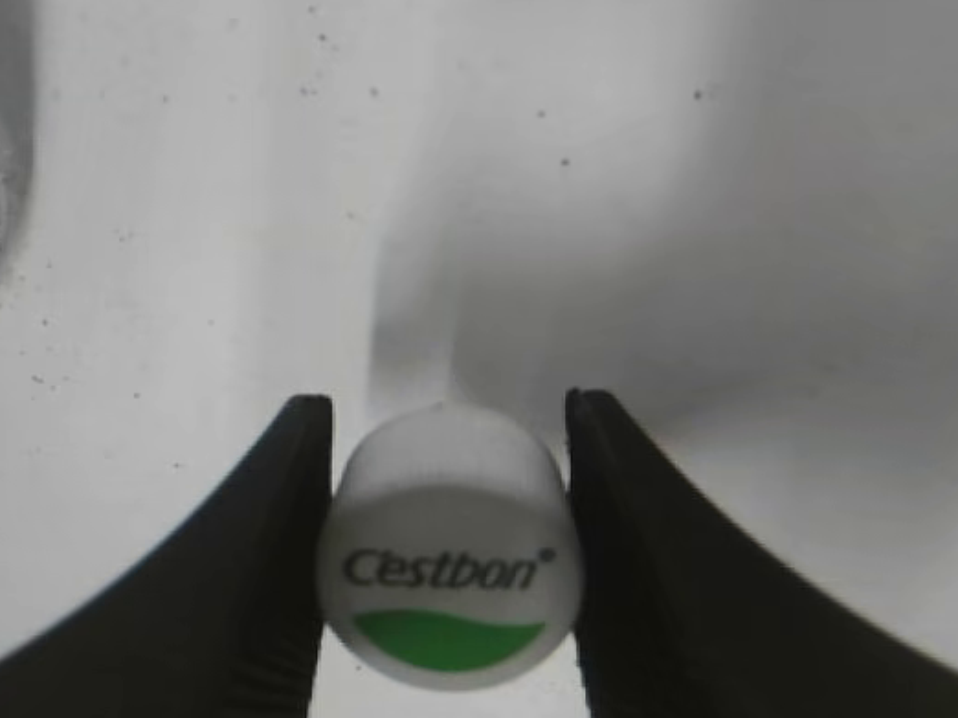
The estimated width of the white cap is 29 millimetres.
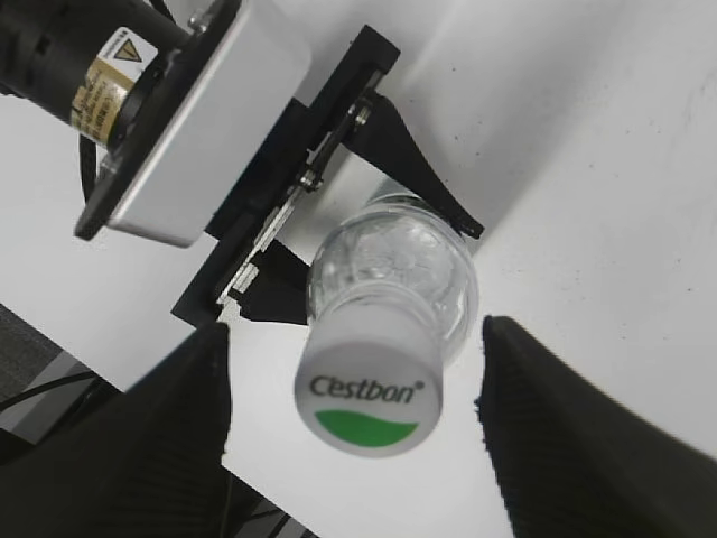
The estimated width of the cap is 30 millimetres.
